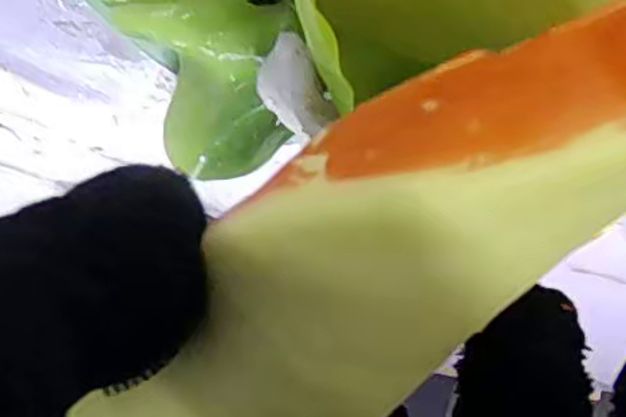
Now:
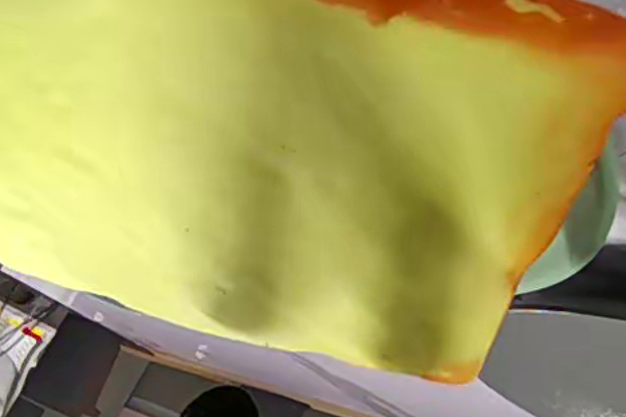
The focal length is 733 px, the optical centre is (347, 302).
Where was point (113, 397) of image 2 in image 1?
hidden
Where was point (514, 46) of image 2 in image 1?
moved
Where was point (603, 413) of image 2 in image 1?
out of view
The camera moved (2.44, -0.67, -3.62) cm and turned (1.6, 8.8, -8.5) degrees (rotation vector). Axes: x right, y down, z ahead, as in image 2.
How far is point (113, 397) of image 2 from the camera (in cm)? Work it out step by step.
Same point in image 1: hidden, so can't triangulate
Depth ~ 109.5 cm
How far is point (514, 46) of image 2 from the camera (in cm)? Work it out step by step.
Same point in image 1: it moved, so can't triangulate
Depth ~ 9.0 cm
